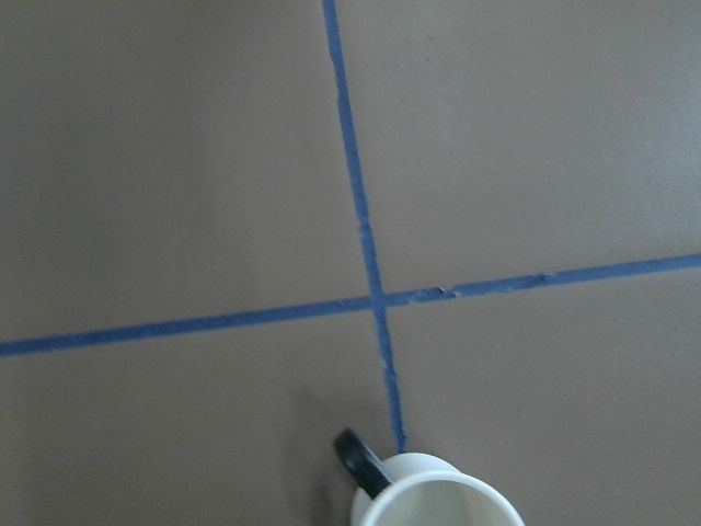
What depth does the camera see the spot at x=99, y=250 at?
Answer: Approx. 371 millimeters.
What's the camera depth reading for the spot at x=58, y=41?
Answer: Approx. 396 millimeters.
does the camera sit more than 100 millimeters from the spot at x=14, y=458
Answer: Yes.
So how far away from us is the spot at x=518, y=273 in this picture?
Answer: Approx. 387 millimeters.
